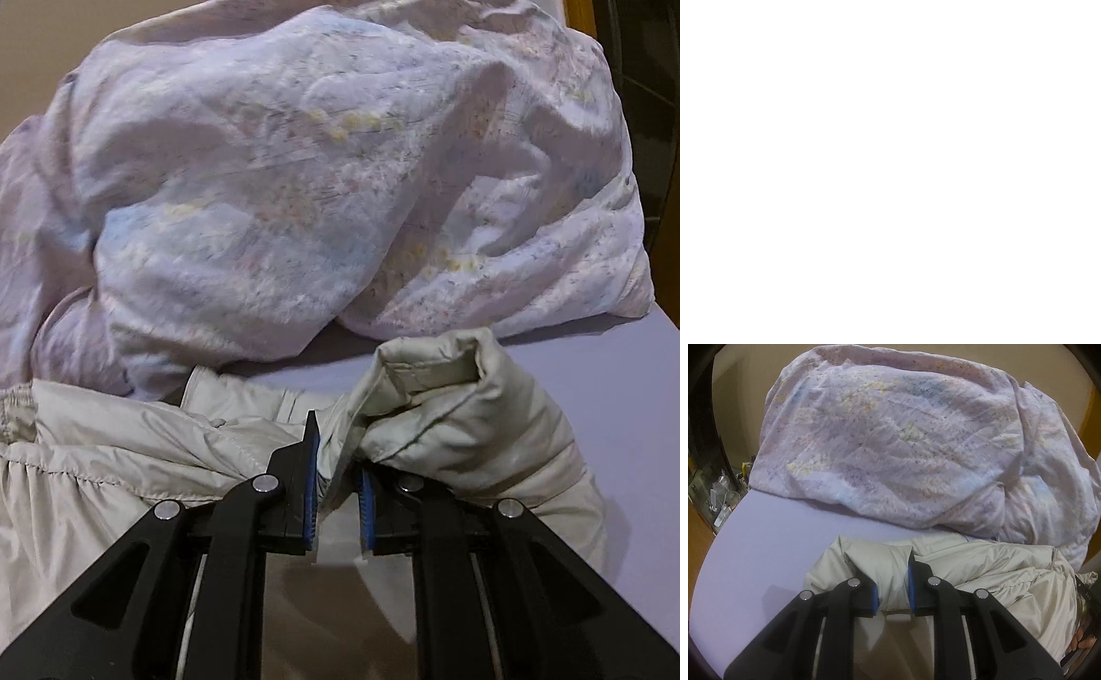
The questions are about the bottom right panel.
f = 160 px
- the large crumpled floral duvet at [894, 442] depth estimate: 8 inches
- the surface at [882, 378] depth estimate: 7 inches
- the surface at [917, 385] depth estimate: 7 inches
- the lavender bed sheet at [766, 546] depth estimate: 8 inches
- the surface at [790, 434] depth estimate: 8 inches
